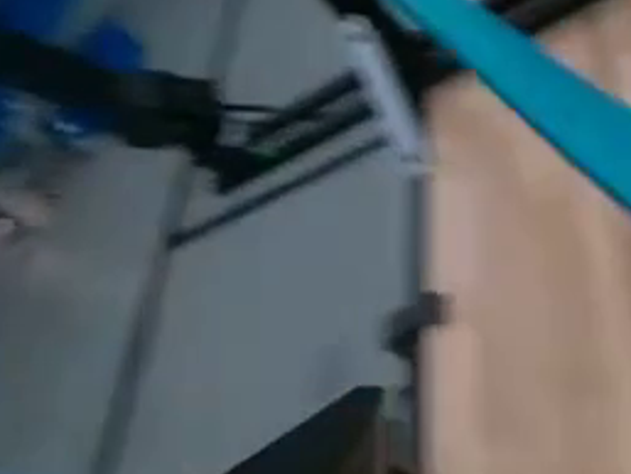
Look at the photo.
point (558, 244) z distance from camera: 0.56 m.
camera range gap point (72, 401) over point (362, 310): 0.78 m.
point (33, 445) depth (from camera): 2.94 m.
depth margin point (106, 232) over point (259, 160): 2.60 m.
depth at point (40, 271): 3.75 m.
